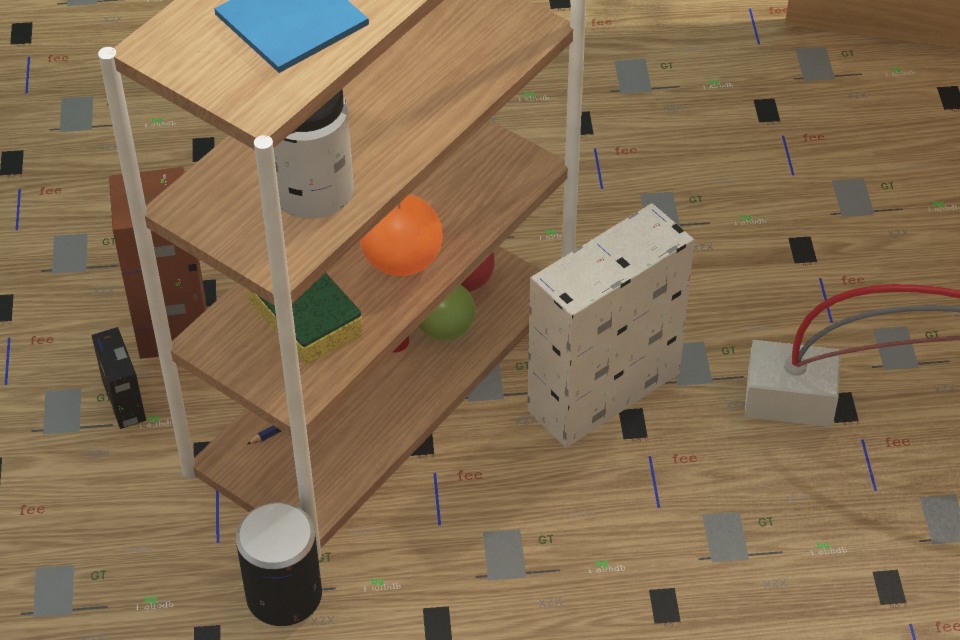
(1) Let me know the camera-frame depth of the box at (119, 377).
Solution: 207 centimetres
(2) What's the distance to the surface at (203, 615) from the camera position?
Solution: 199 centimetres
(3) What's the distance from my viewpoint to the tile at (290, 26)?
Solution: 166 centimetres
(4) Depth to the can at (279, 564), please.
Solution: 189 centimetres
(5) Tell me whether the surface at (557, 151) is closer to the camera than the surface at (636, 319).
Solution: No
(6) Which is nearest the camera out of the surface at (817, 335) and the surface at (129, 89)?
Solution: The surface at (817, 335)
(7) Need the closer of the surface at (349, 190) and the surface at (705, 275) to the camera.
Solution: The surface at (349, 190)
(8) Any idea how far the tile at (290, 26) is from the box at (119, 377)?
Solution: 55 centimetres
